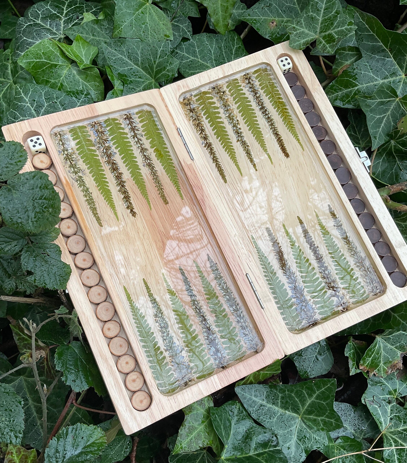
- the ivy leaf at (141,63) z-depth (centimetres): 47.6
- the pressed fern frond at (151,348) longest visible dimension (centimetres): 8.3
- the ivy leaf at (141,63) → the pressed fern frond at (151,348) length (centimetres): 23.2
